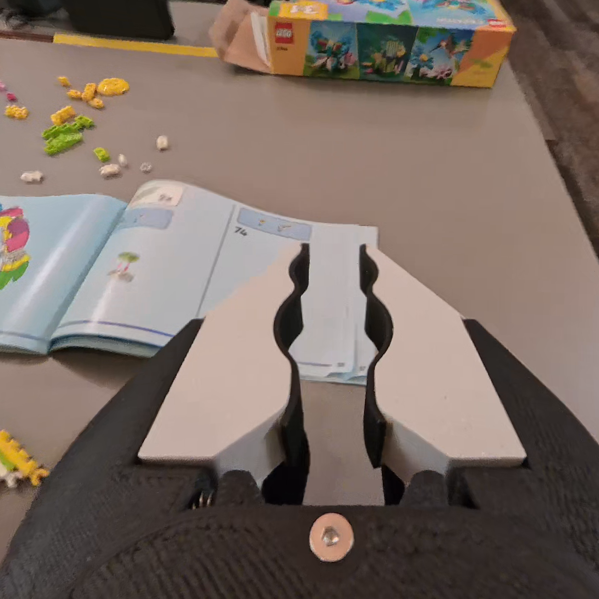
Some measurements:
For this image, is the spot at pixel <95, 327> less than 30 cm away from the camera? Yes
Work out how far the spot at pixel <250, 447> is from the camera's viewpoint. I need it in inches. 2.7 in
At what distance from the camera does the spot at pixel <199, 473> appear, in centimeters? 6.6 cm
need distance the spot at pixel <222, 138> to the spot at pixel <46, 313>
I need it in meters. 0.213 m
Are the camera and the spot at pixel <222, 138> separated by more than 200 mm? Yes
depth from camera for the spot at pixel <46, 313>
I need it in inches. 9.5 in
